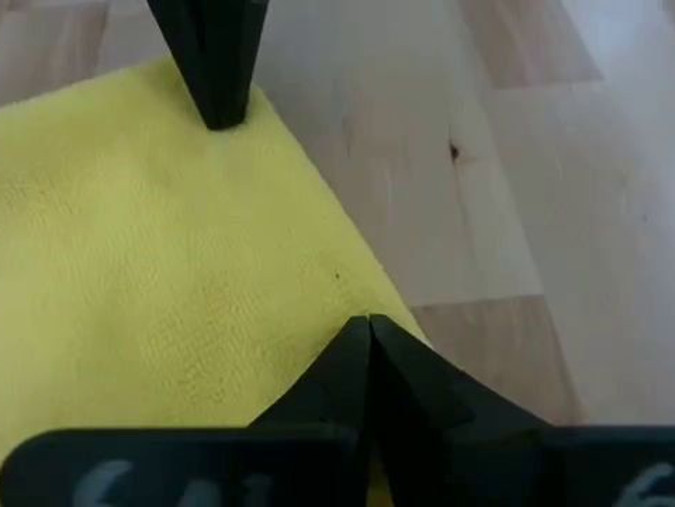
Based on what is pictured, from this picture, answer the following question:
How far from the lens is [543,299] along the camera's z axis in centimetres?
11.2

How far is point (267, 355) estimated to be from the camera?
0.101 metres

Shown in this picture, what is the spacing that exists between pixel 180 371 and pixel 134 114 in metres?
0.081

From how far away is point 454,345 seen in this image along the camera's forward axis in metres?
0.107

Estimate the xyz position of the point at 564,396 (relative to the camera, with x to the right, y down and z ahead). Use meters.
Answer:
(0.050, 0.032, 0.101)

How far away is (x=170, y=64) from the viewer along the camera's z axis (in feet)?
0.479

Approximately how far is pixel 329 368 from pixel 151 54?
13.7 cm

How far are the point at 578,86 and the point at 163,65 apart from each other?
13.2cm

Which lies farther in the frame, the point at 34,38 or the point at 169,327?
the point at 34,38

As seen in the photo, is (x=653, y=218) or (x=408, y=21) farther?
(x=408, y=21)

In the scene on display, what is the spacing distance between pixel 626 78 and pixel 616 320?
84 mm

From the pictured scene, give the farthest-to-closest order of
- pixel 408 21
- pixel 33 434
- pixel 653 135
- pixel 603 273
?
pixel 408 21, pixel 653 135, pixel 603 273, pixel 33 434

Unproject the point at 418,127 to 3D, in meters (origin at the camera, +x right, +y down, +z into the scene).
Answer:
(0.024, -0.038, 0.138)

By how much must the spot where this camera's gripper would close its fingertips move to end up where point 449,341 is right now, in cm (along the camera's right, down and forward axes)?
(2.0, 0.0, -0.2)

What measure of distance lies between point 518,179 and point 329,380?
0.087 meters

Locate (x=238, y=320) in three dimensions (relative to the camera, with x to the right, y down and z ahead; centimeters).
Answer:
(-2.3, 1.5, 10.4)

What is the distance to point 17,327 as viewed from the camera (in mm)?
103

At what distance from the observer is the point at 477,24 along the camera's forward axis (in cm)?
15.9

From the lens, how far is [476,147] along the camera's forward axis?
5.30 inches

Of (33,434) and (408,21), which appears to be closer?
(33,434)

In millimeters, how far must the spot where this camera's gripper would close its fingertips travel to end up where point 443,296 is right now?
22

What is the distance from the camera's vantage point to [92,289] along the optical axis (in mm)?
107

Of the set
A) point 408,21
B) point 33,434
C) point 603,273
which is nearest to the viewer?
point 33,434

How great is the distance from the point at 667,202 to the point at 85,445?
0.473ft

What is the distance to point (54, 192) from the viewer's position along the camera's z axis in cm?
12.0

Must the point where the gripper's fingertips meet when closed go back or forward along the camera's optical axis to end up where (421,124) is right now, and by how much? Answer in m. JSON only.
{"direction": "forward", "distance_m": 0.029}

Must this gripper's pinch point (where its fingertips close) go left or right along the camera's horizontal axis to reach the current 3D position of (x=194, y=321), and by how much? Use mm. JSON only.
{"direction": "left", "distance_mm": 40}
